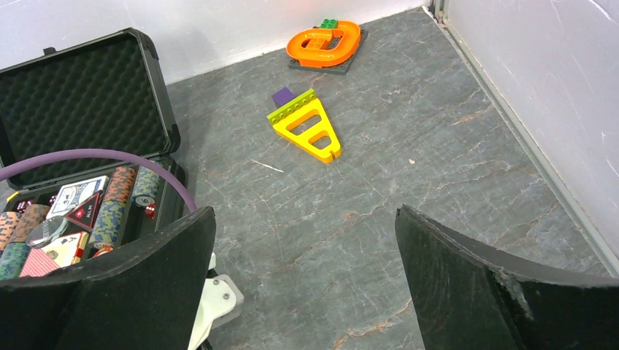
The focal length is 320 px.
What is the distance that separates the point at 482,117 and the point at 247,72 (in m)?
0.470

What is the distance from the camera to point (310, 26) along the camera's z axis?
69.5cm

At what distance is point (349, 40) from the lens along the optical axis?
61.2 centimetres

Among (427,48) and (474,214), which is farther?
(427,48)

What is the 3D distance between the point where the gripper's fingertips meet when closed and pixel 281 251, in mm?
308

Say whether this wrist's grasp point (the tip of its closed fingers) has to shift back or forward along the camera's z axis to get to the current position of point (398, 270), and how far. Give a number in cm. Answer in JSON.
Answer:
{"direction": "forward", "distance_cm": 24.2}

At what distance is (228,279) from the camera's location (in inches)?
13.27

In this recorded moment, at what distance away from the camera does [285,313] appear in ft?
1.302

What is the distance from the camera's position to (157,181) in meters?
0.497

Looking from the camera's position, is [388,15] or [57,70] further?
[388,15]

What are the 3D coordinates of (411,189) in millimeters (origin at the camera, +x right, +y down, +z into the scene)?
(146, 19, 444)

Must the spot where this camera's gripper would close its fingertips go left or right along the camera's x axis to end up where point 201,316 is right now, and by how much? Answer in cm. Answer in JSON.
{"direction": "left", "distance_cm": 9.9}

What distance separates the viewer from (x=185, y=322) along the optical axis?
0.370 ft

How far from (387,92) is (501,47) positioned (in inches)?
7.62

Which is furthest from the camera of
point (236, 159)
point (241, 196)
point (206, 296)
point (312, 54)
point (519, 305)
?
point (312, 54)

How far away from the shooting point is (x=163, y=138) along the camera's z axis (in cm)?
54.4

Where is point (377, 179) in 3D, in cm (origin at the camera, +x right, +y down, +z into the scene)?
(10.2, 0.4, 46.7)

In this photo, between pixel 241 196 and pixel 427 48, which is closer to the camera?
pixel 241 196

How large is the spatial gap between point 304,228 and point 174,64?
0.522 meters

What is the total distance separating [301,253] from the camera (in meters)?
0.434

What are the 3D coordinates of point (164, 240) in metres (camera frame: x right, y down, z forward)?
(-0.045, 0.020, 0.099)

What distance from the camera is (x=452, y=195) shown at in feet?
1.398

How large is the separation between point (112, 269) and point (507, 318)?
90 mm

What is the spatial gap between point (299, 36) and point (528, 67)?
417mm

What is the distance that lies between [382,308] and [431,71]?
410mm

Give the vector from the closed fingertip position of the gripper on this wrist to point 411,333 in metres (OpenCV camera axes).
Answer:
(0.117, 0.160, 0.201)

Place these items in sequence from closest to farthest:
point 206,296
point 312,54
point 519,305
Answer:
point 519,305 < point 206,296 < point 312,54
